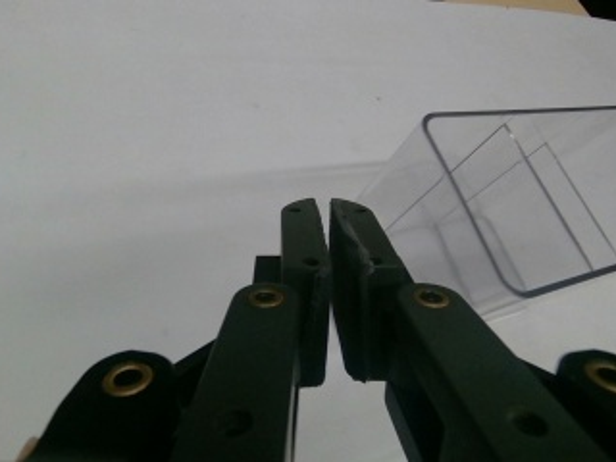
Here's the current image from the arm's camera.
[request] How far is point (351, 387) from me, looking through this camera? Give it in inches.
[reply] Around 8 in
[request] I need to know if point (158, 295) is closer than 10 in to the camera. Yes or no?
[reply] Yes
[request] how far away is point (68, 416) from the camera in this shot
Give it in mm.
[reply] Around 52 mm
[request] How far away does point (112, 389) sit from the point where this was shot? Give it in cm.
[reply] Around 6 cm
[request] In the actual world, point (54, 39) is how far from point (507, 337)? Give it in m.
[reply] Around 0.29 m
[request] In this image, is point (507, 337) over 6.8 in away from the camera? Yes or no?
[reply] Yes
